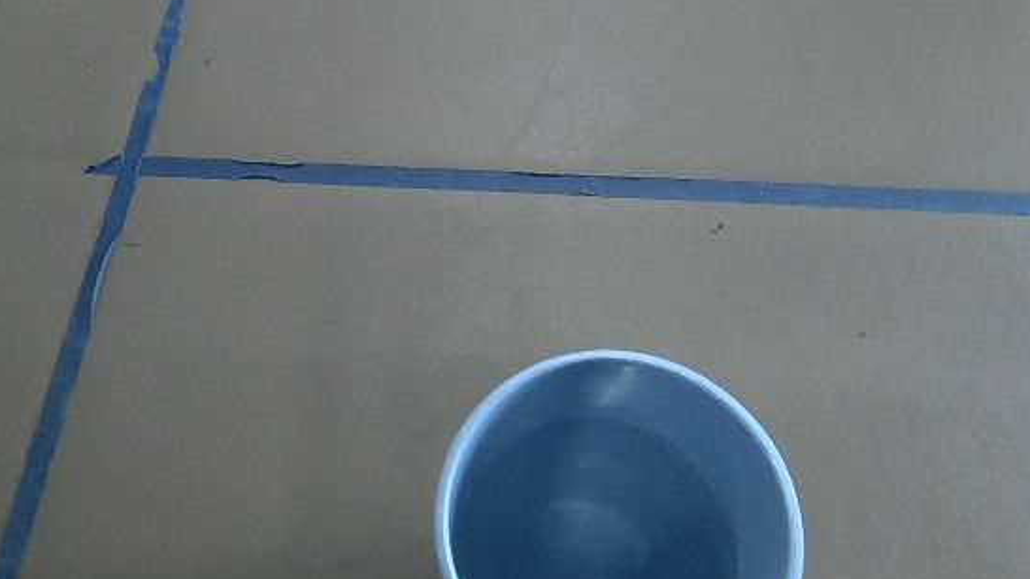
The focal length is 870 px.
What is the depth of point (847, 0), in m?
0.395
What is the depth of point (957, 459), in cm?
29.7
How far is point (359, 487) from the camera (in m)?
0.299
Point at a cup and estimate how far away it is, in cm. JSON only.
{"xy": [621, 530], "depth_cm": 26.4}
